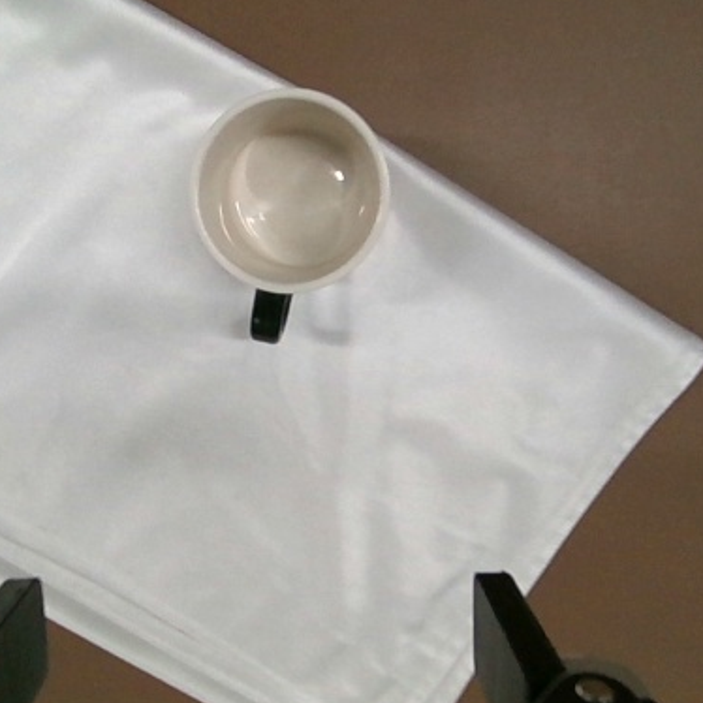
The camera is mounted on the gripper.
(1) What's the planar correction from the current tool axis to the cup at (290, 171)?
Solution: right 0.3 cm, up 11.5 cm
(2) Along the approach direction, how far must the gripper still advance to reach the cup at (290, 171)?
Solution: 27.2 cm
